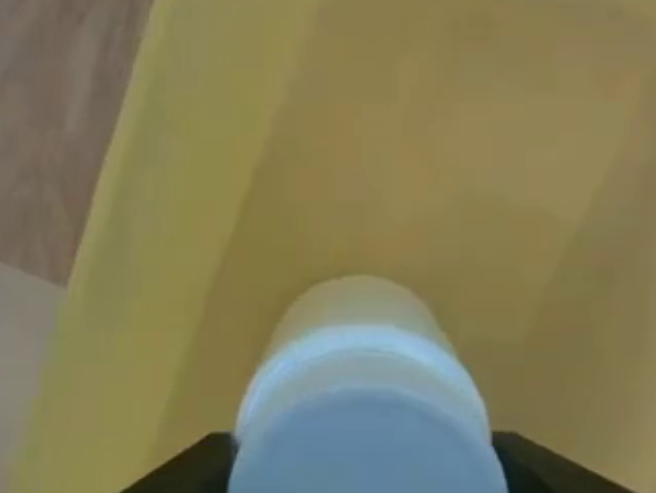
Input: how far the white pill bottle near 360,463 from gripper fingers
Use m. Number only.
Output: 0.028
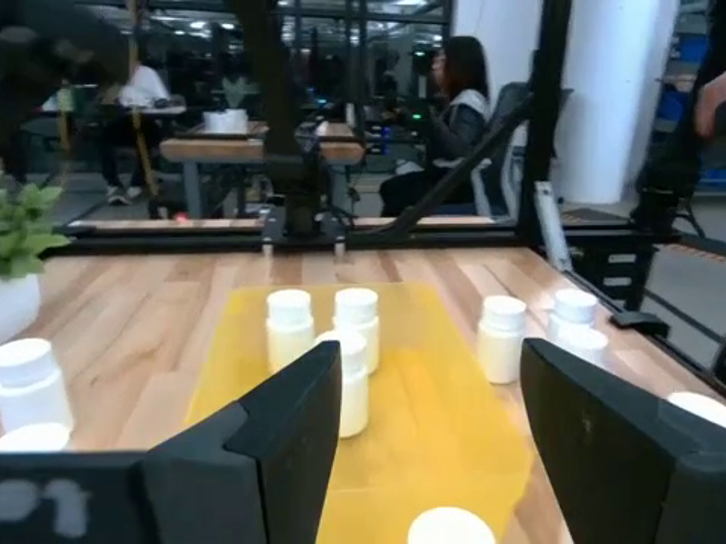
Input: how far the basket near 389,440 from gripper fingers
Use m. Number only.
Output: 0.269
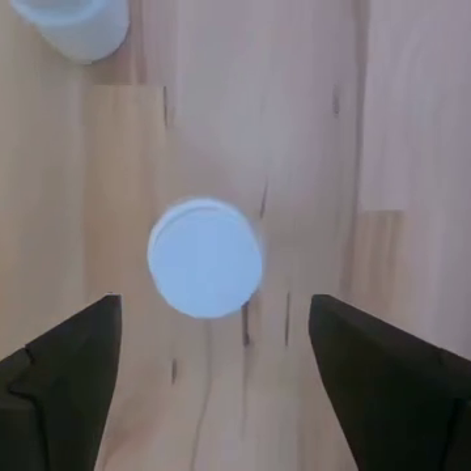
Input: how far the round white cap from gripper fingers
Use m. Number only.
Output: 0.029
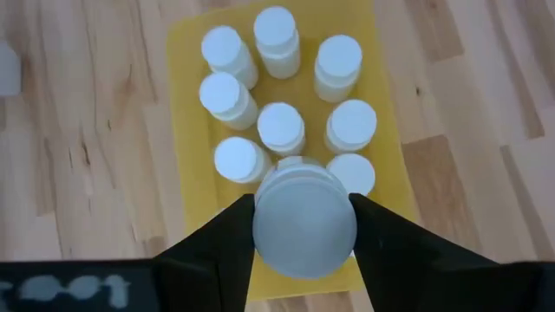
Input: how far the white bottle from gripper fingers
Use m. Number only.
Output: 0.018
